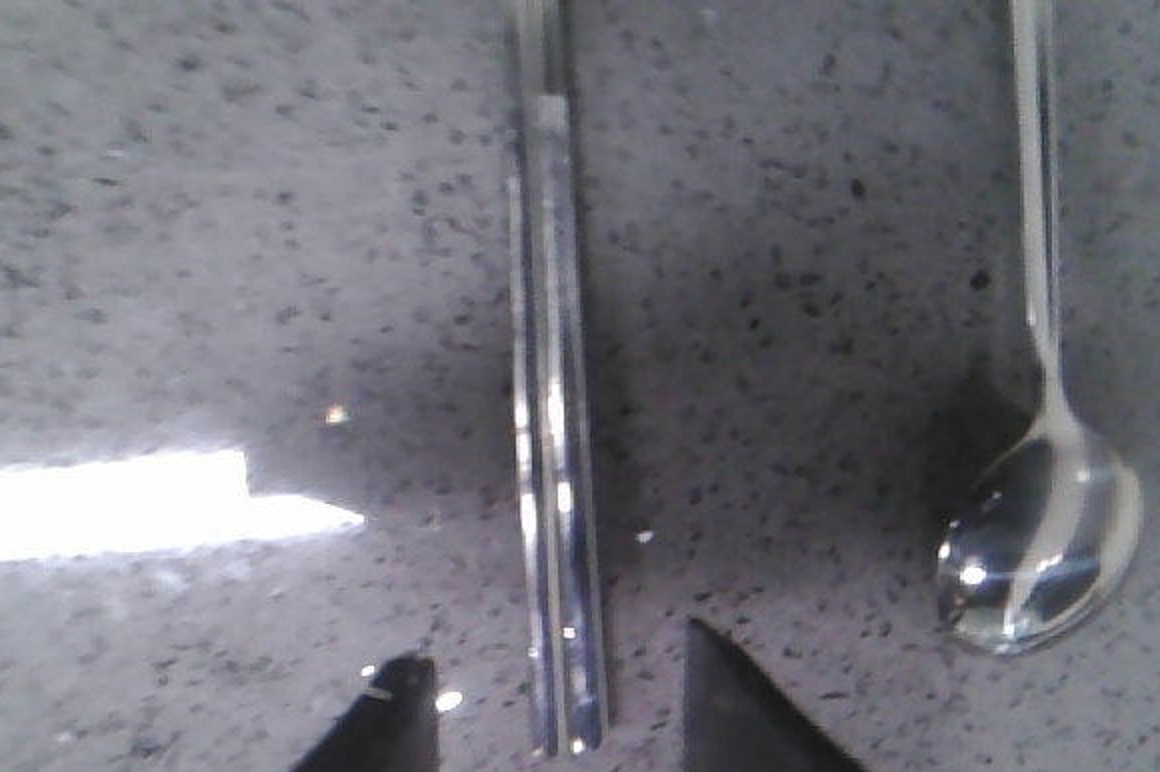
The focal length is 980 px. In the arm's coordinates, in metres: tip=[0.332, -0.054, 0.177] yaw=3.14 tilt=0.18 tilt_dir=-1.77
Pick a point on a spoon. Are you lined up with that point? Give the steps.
Spoon: at (1039, 525)
Where the gripper would land: (556, 574)
Gap right in the picture ~ 0.084 m
Gap up in the picture ~ 0.007 m
Picture right, in the arm's axes = (cos(yaw), sin(yaw)) = (cos(3.14), sin(3.14)) = (-1.000, 0.002)
Picture up, in the arm's axes = (-sin(yaw), cos(yaw)) = (-0.002, -1.000)
Move = gap right * picture right + gap up * picture up = 0.084 * (-1.000, 0.002) + 0.007 * (-0.002, -1.000) = (-0.084, -0.007) m
Target = tip + move = (0.332, -0.054) + (-0.084, -0.007) = (0.248, -0.061) m
Distance to move = sqrt((-0.084)**2 + (-0.007)**2) = 0.084 m
Lined up (within 0.02 m)? 0.084 >= 0.02, so no
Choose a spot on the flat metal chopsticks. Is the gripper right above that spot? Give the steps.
Flat metal chopsticks: at (559, 421)
Where the gripper would land: (556, 574)
Gap right in the picture ~ 0.001 m
Gap up in the picture ~ 0.028 m
Picture right, in the arm's axes = (cos(yaw), sin(yaw)) = (cos(3.14), sin(3.14)) = (-1.000, 0.002)
Picture up, in the arm's axes = (-sin(yaw), cos(yaw)) = (-0.002, -1.000)
Move = gap right * picture right + gap up * picture up = 0.001 * (-1.000, 0.002) + 0.028 * (-0.002, -1.000) = (-0.001, -0.028) m
Target = tip + move = (0.332, -0.054) + (-0.001, -0.028) = (0.331, -0.082) m
Distance to move = sqrt((-0.001)**2 + (-0.028)**2) = 0.028 m
Lined up (within 0.02 m)? 0.028 >= 0.02, so no
